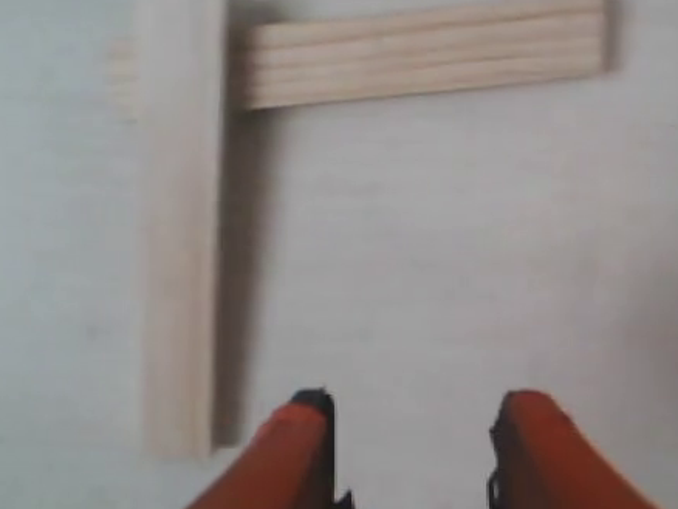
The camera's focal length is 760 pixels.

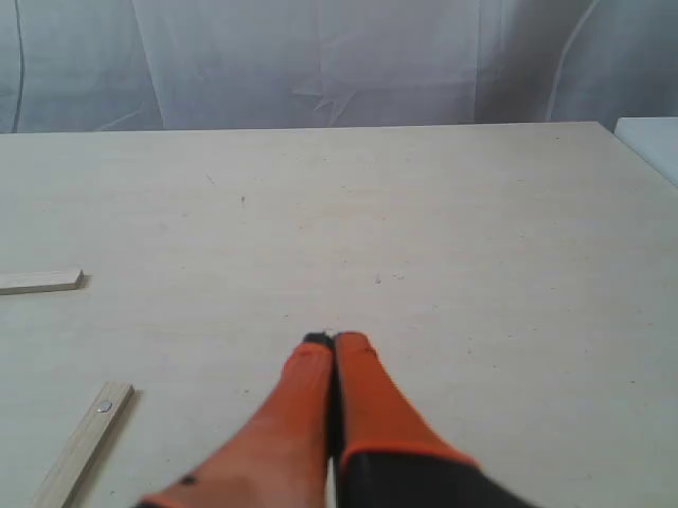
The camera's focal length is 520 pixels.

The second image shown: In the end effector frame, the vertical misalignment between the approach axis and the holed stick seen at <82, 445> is 14.5 cm down.
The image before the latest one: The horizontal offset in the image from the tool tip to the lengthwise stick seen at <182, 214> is 5.3 cm to the left.
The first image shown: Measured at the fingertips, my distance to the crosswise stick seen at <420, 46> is 9.1 cm.
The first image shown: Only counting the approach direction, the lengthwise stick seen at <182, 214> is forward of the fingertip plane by 6.0 cm.
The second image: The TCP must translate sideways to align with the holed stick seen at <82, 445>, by 14.2 cm to the left.
